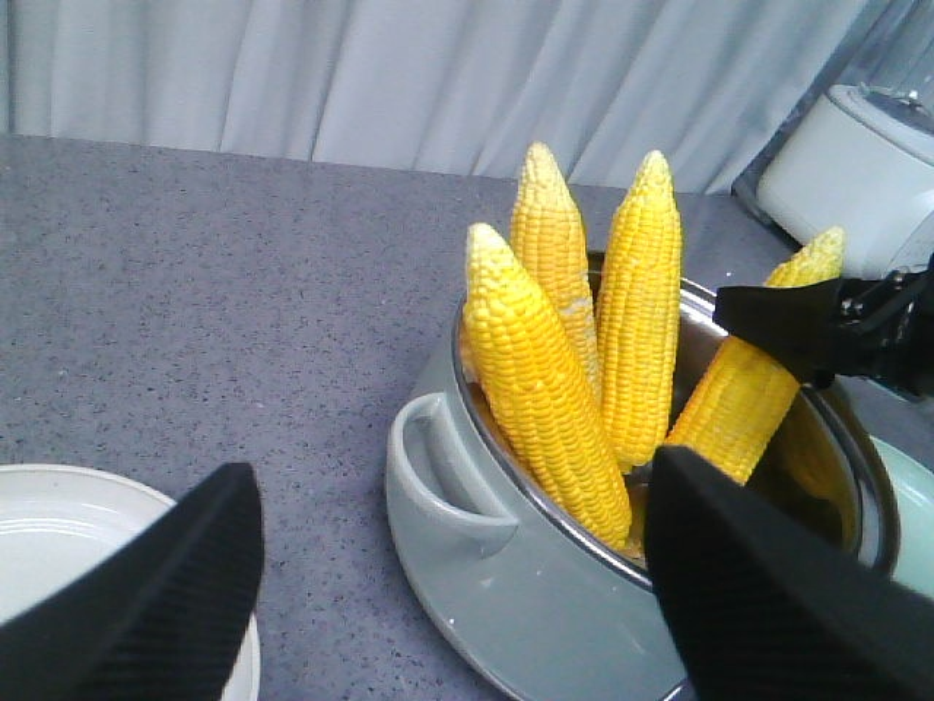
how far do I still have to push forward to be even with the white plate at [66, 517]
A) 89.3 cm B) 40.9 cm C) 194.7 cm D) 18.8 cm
D
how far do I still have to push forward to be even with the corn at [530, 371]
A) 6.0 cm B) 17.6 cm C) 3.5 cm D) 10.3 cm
B
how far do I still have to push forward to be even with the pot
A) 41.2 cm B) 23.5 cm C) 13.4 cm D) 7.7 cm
C
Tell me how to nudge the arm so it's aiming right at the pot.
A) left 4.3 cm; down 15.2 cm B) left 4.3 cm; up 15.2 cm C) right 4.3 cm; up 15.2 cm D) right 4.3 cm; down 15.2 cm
D
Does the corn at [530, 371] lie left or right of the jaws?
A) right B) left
A
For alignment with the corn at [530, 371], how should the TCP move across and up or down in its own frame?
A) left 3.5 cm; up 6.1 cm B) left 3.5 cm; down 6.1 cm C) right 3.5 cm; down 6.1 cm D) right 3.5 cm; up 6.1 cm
C
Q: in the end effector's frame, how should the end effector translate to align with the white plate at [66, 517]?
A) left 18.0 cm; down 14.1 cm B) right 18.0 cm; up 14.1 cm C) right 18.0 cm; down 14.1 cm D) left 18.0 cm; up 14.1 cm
A
